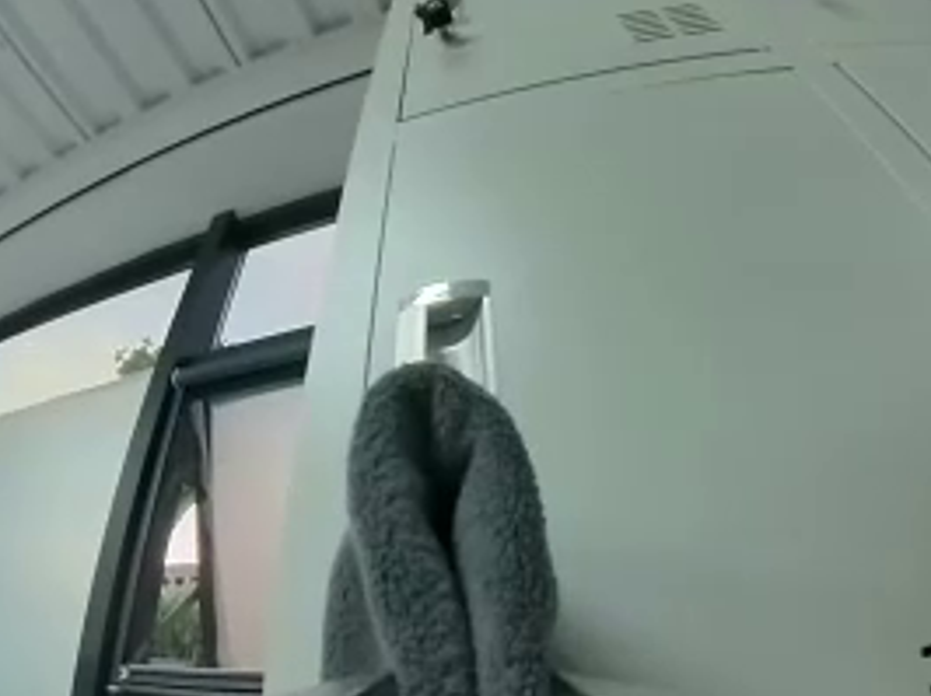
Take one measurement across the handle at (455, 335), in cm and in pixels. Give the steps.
Physical size ~ 4.1 cm
Opposite edges: (397, 335), (491, 335)
Apparent size = 491 - 397 = 94 px
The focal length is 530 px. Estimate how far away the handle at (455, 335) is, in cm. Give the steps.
Distance from the camera = focal length * physical size / apparent size = 530 * 4.1 / 94 = 23.1 cm
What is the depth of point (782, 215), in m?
0.210
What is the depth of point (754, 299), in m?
0.192
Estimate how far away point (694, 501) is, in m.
0.159
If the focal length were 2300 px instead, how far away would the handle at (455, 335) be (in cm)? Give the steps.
Distance from the camera = focal length * physical size / apparent size = 2300 * 4.1 / 94 = 100.3 cm
